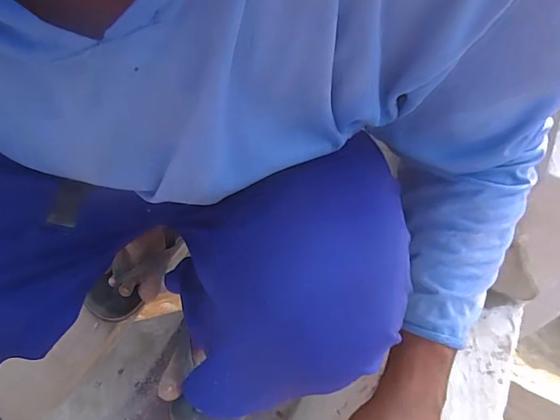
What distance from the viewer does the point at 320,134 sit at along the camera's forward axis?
0.257m

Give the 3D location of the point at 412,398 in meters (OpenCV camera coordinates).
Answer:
(0.089, 0.133, 0.326)

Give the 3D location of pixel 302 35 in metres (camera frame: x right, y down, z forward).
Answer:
(0.007, -0.071, 0.198)

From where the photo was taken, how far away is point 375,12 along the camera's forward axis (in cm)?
19.4

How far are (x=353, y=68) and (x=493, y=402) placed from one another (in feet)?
1.640

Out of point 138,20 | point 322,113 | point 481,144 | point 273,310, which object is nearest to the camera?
point 138,20

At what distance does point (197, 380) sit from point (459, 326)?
195mm

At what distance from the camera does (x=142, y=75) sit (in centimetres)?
18.9

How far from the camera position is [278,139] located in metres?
0.249

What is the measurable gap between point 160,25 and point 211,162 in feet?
0.271

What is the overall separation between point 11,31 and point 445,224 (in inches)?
11.64

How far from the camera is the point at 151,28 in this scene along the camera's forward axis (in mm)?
172

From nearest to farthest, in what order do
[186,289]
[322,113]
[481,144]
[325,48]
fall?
[325,48] → [322,113] → [481,144] → [186,289]

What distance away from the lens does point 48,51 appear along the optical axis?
0.173 meters

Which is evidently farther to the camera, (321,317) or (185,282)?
(185,282)

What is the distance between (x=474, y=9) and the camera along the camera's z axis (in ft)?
0.648

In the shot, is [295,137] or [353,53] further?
[295,137]

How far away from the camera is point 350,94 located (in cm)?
23.1

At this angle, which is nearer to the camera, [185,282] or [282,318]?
[282,318]

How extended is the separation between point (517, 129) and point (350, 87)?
13.9cm

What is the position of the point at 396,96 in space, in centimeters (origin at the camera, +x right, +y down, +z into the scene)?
(5.3, -5.4, 24.0)

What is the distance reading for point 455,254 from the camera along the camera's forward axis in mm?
346

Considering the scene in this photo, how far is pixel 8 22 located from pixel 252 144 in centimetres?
12.6
